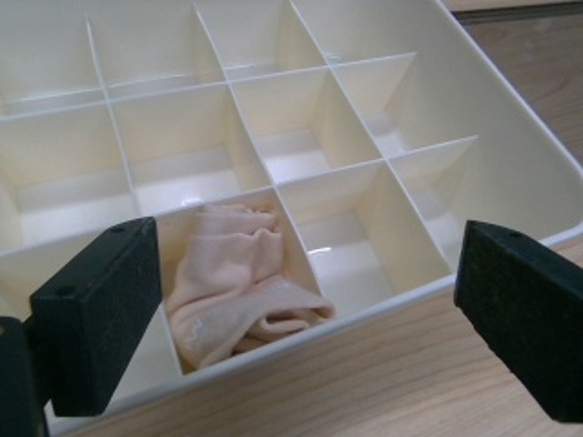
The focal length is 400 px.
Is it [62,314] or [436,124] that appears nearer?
[62,314]

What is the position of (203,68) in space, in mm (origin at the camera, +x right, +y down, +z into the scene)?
(-54, -92, 239)

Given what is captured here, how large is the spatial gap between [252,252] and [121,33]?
154 mm

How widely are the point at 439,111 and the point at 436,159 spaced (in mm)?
34

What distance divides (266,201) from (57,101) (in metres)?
0.152

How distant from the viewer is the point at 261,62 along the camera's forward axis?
0.268 m

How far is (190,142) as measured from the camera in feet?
0.724

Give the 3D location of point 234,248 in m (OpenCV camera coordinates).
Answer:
(-0.023, 0.012, 0.159)

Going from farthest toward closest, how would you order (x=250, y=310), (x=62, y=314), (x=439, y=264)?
(x=439, y=264)
(x=250, y=310)
(x=62, y=314)

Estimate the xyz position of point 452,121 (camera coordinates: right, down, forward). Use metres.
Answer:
(0.087, -0.053, 0.220)

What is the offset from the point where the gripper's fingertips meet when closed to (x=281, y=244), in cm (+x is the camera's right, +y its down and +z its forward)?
(-0.8, 0.4, 5.5)

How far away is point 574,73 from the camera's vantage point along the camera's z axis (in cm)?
33.7

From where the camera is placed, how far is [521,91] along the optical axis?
314 millimetres

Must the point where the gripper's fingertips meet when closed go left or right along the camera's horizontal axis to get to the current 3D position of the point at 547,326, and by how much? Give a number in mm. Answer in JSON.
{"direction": "right", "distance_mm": 41}

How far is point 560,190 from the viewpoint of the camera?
173 mm

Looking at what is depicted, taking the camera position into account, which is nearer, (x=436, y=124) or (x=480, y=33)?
(x=436, y=124)

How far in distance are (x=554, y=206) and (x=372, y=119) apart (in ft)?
0.408

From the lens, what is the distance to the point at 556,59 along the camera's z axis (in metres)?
0.343

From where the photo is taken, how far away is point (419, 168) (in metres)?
0.212

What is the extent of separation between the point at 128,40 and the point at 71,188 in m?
0.092

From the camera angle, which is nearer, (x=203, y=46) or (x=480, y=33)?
(x=203, y=46)

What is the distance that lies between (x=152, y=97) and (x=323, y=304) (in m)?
0.125

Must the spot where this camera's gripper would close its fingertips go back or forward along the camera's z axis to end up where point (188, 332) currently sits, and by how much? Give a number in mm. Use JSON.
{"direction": "forward", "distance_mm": 27}

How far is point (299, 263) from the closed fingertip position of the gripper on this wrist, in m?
0.050

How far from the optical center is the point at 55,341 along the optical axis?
62 mm

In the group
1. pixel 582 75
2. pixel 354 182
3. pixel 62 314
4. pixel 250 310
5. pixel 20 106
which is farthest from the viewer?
pixel 582 75

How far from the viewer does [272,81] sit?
20.6cm
